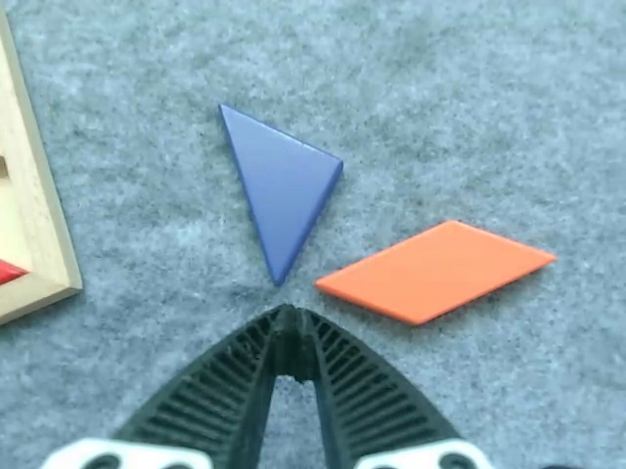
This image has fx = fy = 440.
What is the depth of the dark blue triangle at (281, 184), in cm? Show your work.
Real size ≈ 3.3 cm
Endpoints: (245, 196), (342, 165)
Size in pixels = √((342 − 245)² + (196 − 165)²) = 102 px
Depth = focal length × real size / size in pixels = 440 × 3.3 / 102 = 14.2 cm
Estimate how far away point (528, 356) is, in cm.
13.8
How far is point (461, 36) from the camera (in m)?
0.161
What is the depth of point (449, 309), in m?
0.132
